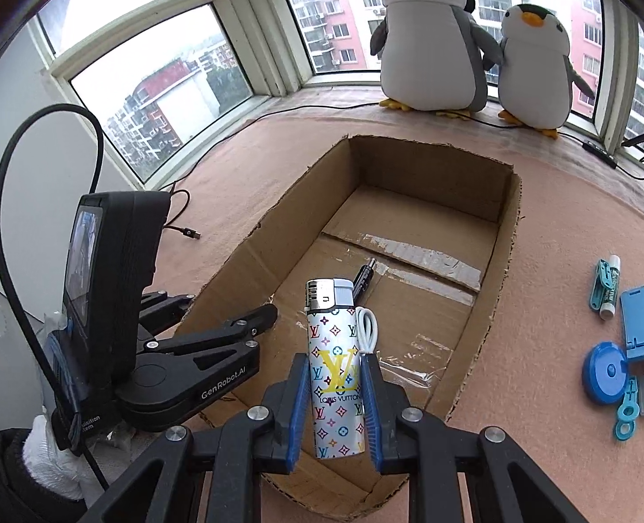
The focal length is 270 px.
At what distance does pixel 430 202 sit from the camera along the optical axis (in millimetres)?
248

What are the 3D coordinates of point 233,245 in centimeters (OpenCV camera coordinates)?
(-10.0, -1.9, 30.0)

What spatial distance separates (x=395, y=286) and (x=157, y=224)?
0.171 metres

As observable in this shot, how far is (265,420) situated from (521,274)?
0.720 ft

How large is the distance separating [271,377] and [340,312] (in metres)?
0.110

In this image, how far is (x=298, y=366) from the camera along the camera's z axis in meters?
0.105

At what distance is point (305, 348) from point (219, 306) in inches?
2.89

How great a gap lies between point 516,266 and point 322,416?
0.650ft

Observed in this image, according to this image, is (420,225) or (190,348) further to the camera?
(420,225)

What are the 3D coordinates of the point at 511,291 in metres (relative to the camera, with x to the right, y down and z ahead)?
(0.151, 0.020, 0.179)

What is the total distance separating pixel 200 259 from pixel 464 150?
0.981 ft

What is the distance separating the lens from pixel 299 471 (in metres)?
0.126

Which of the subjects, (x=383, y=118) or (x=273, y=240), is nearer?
(x=273, y=240)

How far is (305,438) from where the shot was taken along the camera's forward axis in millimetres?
158

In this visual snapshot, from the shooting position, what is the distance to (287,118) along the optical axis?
1.599 feet

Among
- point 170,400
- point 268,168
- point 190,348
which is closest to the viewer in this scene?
point 170,400

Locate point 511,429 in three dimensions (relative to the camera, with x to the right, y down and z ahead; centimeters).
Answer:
(12.6, 10.8, 12.3)

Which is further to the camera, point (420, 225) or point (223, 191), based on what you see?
point (223, 191)

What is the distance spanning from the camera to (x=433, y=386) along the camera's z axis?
0.510ft

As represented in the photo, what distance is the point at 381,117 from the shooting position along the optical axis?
394mm

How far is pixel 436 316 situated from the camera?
0.184 m

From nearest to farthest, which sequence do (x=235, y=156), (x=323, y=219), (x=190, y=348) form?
1. (x=190, y=348)
2. (x=323, y=219)
3. (x=235, y=156)

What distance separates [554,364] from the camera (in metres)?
0.135
